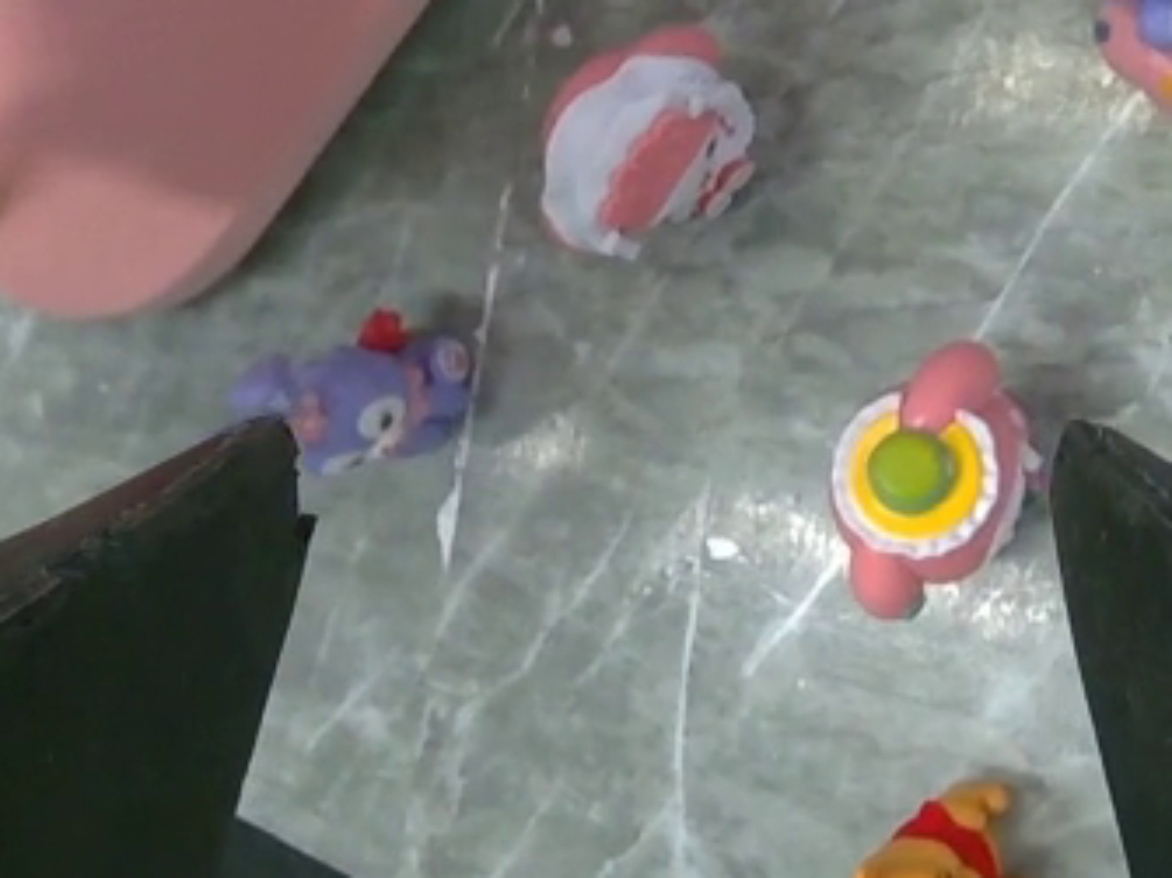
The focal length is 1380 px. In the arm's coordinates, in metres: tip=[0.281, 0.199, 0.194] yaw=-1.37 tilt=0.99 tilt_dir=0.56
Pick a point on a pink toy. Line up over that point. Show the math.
Pink toy: pixel (932, 470)
Where the gripper would land: (1093, 387)
Gap right in the picture ~ -0.016 m
Gap up in the picture ~ -0.014 m
Picture right, in the arm's axes = (cos(yaw), sin(yaw)) = (cos(-1.37), sin(-1.37)) = (0.199, -0.980)
Picture up, in the arm's axes = (-sin(yaw), cos(yaw)) = (0.980, 0.199)
Move = gap right * picture right + gap up * picture up = -0.016 * (0.199, -0.980) + (-0.014) * (0.980, 0.199) = (-0.017, 0.013) m
Target = tip + move = (0.281, 0.199) + (-0.017, 0.013) = (0.264, 0.212) m
Length of the move = sqrt((-0.017)**2 + 0.013**2) = 0.021 m
Already lined up (within 0.02 m)? 0.021 >= 0.02, so no
